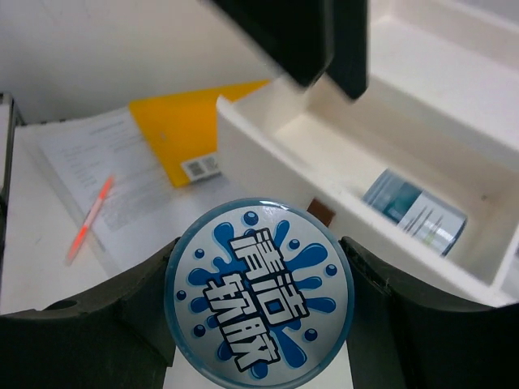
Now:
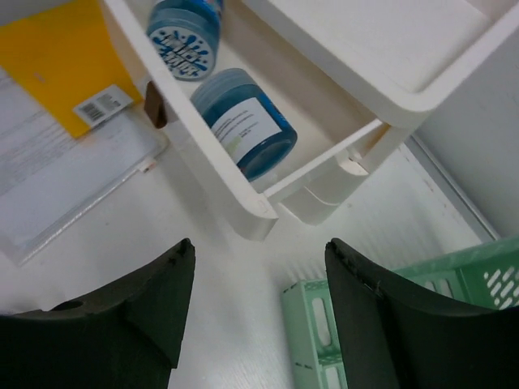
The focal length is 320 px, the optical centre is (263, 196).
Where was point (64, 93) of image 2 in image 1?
[175, 152]
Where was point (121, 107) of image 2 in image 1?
[218, 170]
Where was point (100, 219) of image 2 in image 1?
hidden
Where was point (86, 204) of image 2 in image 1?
hidden
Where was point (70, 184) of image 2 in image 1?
[170, 227]
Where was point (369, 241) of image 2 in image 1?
hidden
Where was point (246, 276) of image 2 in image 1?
hidden
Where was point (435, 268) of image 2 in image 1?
out of view
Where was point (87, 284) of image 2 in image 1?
hidden
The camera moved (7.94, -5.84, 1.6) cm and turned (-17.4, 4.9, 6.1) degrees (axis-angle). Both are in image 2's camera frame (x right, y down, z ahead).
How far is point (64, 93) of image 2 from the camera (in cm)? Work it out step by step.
Same point in image 1: (175, 152)
Lens distortion: small
Without the rotation = (175, 152) rotated by (17.4, -4.9, -6.1) degrees = (125, 55)
Parallax in x = 125 - 64 = 61 px
Pixels from centre = 125 - 263 = -138 px
Depth = (focal length × move right - pixels from centre × move ahead) / parallax = (320 × 7.94 - (-138) × 1.6) / 61 = (2540.8 - (-220.8)) / 61 = 2761.6 / 61 = 45.3 cm
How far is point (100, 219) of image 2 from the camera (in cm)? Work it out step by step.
Same point in image 1: hidden, so can't triangulate
Depth ≈ 39.7 cm
